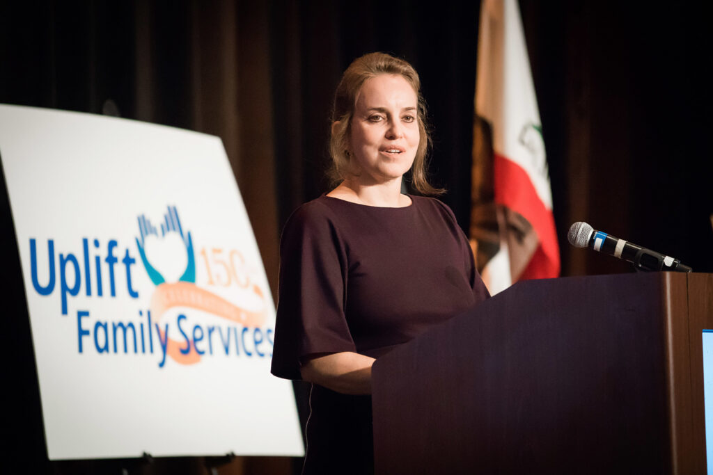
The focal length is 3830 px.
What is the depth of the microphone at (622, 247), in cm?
616.3
